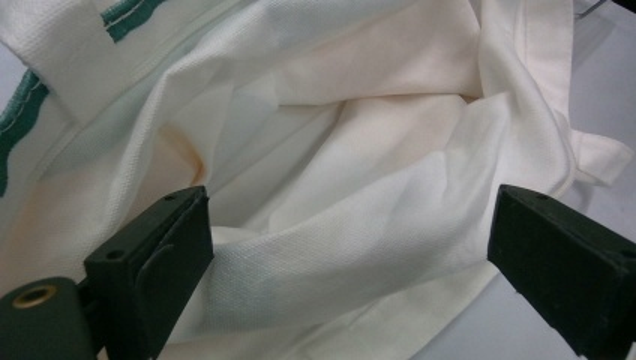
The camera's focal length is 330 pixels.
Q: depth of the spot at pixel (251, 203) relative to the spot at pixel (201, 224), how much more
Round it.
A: 4 in.
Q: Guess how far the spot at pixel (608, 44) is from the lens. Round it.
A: 14 in.
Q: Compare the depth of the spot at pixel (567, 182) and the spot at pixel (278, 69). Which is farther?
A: The spot at pixel (278, 69).
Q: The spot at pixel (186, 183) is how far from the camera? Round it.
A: 6 in.
